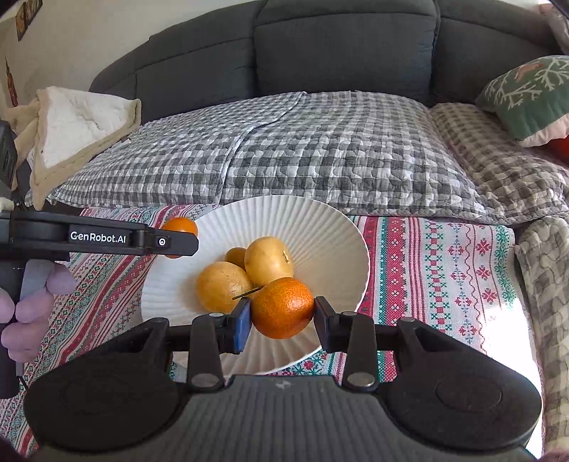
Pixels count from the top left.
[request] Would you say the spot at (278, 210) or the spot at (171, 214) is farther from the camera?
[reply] spot at (171, 214)
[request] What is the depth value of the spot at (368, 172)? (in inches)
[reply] 11.9
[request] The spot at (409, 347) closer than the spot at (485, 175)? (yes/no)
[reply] yes
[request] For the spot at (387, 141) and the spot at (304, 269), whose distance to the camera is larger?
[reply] spot at (387, 141)
